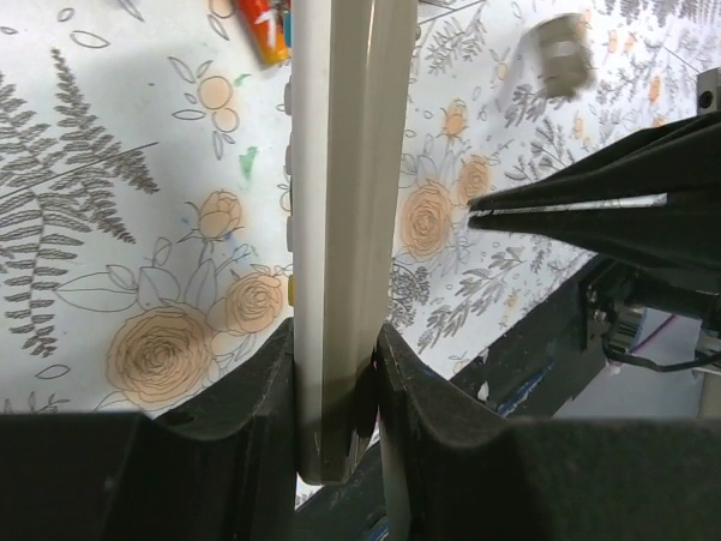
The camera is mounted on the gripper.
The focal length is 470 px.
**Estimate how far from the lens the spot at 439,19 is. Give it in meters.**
0.228

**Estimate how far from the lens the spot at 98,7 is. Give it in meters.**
0.138

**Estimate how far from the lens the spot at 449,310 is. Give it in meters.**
0.282

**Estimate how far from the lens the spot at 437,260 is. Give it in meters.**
0.266

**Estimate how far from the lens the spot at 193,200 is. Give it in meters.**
0.169

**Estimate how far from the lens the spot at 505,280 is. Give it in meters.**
0.315

